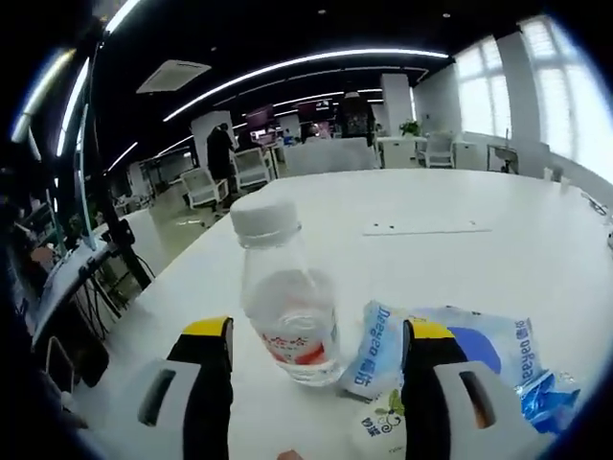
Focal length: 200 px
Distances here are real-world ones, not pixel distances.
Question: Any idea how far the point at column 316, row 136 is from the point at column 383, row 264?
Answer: It's about 255cm.

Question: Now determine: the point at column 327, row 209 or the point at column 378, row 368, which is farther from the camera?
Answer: The point at column 327, row 209.

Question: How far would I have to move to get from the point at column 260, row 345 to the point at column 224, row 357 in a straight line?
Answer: My estimate is 16cm.

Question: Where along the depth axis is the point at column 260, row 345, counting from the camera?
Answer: Somewhere near 21cm.

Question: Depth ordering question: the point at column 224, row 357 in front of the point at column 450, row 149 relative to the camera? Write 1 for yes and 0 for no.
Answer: 1

